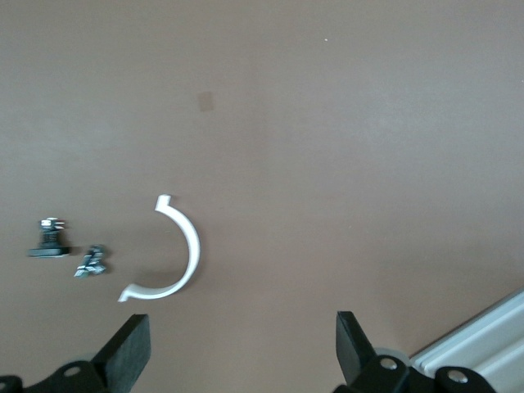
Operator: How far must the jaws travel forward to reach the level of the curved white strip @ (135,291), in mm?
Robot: Around 364 mm.
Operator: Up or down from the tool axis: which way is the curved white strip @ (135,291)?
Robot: Down.
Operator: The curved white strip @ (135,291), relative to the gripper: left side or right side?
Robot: Left.
